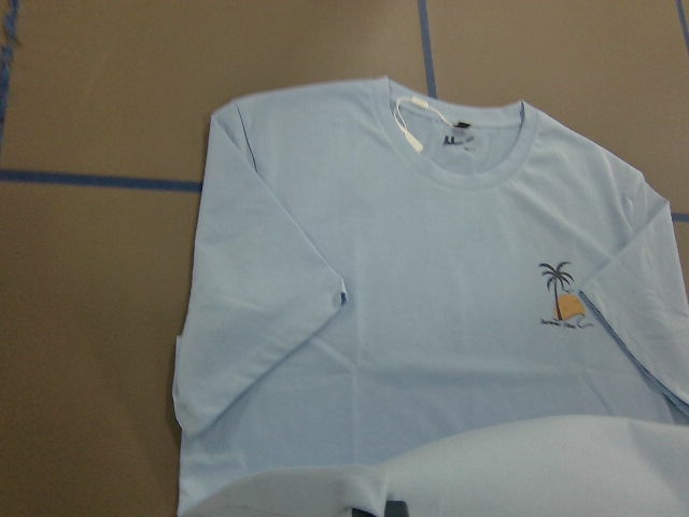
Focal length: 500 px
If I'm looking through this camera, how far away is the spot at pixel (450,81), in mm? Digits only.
555

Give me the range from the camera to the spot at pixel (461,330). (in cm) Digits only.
46.6

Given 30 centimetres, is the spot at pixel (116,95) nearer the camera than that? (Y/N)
N

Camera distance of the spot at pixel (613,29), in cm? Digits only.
63.7

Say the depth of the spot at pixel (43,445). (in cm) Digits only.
36.5

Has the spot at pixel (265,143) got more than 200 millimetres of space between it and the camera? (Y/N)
Y

